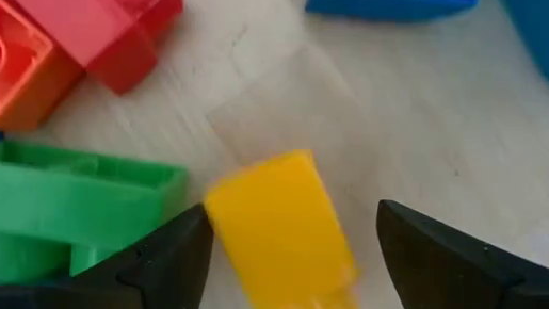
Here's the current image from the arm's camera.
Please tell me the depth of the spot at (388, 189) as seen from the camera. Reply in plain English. Estimated at 129 mm.
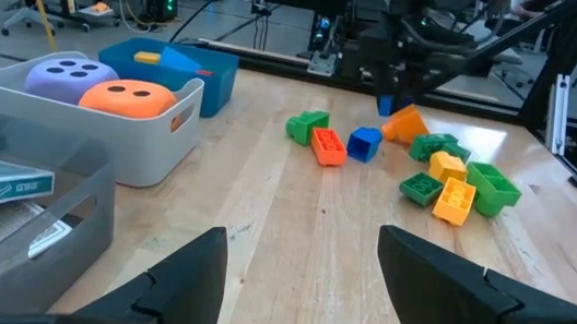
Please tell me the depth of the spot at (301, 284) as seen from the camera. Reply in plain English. Estimated at 296 mm.
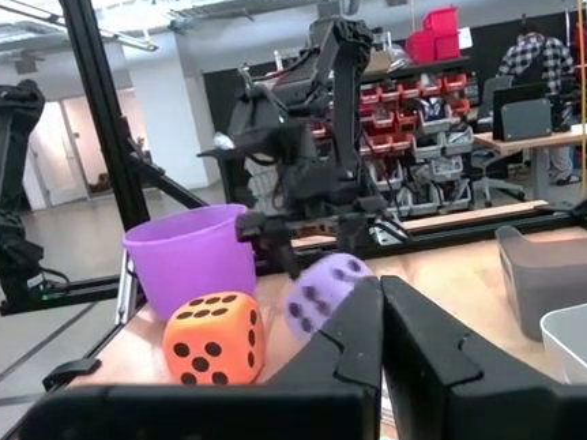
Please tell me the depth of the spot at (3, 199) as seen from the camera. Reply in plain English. Estimated at 771 mm.
